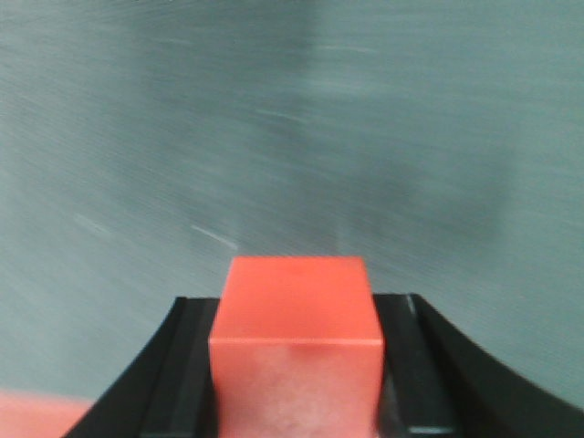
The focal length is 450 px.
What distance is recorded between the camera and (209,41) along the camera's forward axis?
0.430 feet

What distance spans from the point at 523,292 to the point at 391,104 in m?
0.074

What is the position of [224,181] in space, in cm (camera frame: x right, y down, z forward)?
(-2.1, -0.7, 14.1)

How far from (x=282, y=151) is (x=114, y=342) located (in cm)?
9.0

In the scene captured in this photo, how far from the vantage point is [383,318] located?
0.099 m

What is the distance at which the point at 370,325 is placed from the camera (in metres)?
0.090

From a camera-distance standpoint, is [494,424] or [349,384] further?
[349,384]

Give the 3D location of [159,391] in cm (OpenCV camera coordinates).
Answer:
(-2.3, 3.3, 7.9)

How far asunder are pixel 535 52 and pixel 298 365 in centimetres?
10.7

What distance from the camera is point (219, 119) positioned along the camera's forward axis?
136 mm

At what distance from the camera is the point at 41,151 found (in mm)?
142

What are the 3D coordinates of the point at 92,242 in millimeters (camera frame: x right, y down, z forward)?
(-65, 13, 149)

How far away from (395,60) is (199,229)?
3.10 inches

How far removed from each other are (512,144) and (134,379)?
11.8 centimetres

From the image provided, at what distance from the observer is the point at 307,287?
103 mm

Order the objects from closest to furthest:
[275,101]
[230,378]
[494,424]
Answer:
[494,424] → [230,378] → [275,101]

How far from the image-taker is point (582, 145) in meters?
0.133

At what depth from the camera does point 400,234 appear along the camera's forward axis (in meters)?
0.143

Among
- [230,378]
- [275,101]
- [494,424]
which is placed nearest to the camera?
[494,424]

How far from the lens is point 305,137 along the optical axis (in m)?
0.136

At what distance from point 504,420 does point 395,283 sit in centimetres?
8.2

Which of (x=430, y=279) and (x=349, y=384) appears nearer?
(x=349, y=384)
